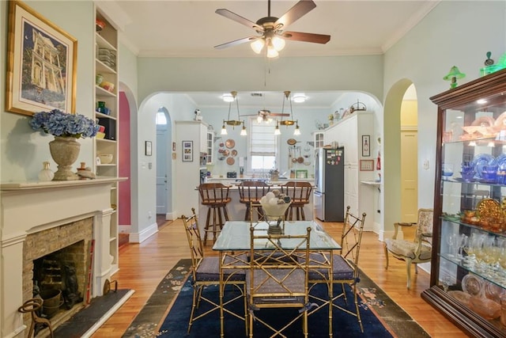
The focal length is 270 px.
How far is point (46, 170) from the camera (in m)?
2.051
